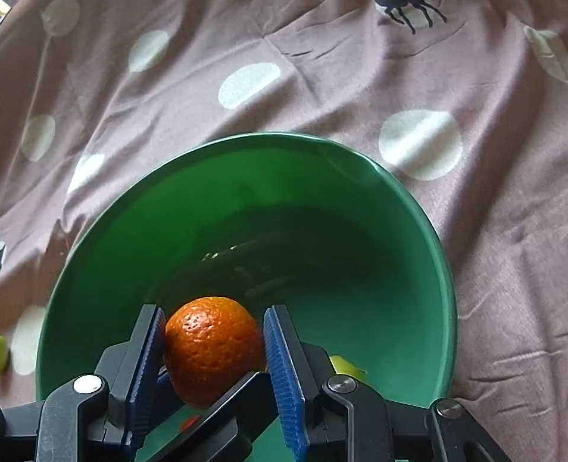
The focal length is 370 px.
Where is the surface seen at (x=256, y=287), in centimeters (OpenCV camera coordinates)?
(-1.7, 3.6, 23.2)

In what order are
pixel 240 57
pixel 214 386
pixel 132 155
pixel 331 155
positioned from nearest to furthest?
pixel 214 386
pixel 331 155
pixel 132 155
pixel 240 57

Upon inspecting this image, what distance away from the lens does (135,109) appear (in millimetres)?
392

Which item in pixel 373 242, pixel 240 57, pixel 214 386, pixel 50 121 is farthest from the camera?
pixel 50 121

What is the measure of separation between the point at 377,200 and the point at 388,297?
5.4cm

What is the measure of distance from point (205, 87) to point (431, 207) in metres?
0.271

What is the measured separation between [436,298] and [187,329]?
0.301 feet

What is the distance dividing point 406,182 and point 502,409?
0.512ft

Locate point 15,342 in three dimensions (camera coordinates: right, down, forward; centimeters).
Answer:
(-26.5, 11.8, 28.7)

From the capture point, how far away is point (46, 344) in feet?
0.549

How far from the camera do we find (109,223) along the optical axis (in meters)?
0.205

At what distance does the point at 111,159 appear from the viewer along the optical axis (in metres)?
0.341

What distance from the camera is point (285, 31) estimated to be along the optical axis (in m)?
0.375

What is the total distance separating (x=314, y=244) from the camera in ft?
0.735

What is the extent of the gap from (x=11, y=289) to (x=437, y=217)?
0.385 metres

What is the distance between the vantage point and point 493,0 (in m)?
0.304

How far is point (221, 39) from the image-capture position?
1.309 feet

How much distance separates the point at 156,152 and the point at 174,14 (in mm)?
222

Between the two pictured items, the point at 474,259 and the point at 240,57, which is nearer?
the point at 474,259

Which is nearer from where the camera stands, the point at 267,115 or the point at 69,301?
the point at 69,301

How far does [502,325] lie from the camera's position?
17.4 cm

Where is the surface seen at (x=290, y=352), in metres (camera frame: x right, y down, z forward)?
(0.003, 0.032, 0.095)

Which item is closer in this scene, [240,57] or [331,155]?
[331,155]
